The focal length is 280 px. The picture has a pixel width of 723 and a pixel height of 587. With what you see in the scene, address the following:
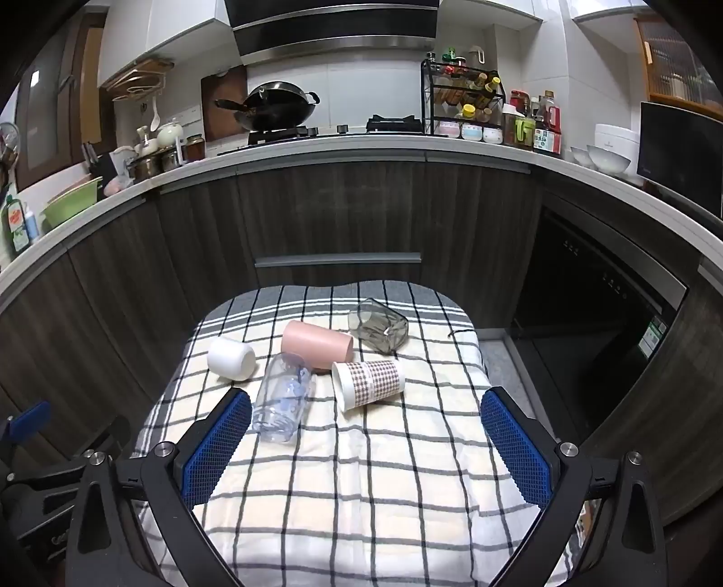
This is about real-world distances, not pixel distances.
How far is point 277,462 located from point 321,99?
1.41 metres

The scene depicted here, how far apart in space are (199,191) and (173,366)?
0.70m

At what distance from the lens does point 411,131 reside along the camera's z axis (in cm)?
84.4

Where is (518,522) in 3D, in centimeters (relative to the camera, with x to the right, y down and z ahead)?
(18.6, 25.7, 22.5)

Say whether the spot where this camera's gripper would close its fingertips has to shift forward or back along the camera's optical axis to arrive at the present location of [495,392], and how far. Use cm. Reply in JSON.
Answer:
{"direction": "back", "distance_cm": 2.9}

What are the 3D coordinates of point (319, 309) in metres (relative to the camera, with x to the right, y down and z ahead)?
(-0.100, -0.003, 0.598)

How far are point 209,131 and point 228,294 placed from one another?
921 millimetres

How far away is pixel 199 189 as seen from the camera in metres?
0.76

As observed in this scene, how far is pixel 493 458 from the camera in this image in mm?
306

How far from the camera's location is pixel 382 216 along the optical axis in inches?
33.22

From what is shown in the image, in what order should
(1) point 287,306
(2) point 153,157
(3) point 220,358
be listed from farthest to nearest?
(2) point 153,157
(1) point 287,306
(3) point 220,358

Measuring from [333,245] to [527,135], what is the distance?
83.7 cm

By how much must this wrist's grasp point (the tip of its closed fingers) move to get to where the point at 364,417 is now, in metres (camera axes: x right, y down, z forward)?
(-0.002, 0.118, 0.252)

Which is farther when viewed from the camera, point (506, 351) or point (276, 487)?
point (506, 351)

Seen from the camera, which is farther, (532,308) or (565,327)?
(532,308)

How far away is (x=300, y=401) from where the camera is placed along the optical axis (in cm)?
35.5

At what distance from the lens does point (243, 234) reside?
0.88 metres

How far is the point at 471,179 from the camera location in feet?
2.46

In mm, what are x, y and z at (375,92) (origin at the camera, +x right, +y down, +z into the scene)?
(47, -1030, 1015)

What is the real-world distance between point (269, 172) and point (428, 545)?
94.4 centimetres

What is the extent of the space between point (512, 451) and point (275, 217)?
2.984 ft

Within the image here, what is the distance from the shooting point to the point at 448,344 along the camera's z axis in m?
0.49

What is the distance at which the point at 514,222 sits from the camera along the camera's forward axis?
0.82 m

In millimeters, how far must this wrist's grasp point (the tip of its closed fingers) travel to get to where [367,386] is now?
244

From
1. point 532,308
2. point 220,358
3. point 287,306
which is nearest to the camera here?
point 220,358

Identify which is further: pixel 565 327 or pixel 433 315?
pixel 565 327

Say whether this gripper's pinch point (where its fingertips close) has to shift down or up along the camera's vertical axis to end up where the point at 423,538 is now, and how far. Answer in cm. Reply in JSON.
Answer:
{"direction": "down", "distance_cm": 22.1}
